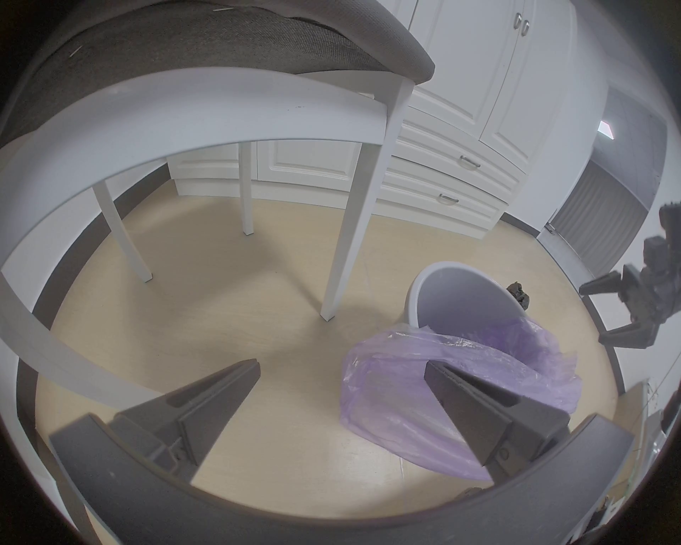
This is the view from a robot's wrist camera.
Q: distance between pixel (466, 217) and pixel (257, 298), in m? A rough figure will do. 0.97 metres
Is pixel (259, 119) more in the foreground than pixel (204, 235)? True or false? true
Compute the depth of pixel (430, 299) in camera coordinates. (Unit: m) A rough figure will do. 0.27 metres
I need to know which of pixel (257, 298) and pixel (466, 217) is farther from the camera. pixel (466, 217)
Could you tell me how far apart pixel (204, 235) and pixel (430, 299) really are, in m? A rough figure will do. 0.64 metres
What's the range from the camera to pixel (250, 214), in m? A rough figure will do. 0.50 metres
